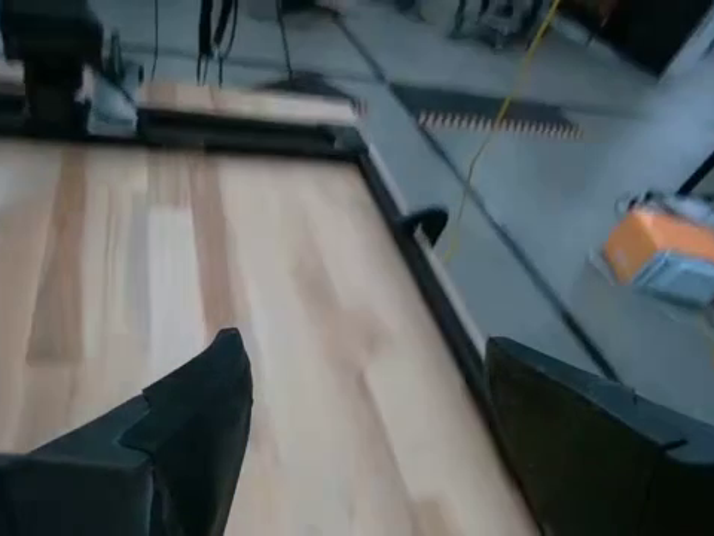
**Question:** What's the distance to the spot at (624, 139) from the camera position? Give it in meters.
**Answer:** 3.697 m.

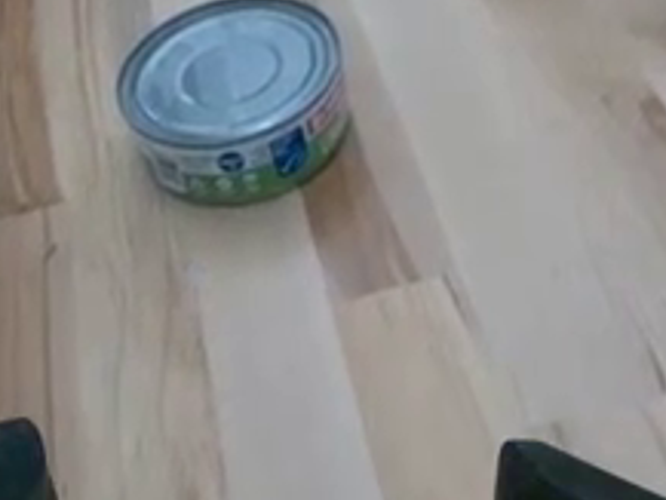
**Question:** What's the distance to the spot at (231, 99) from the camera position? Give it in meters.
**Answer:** 0.364 m.

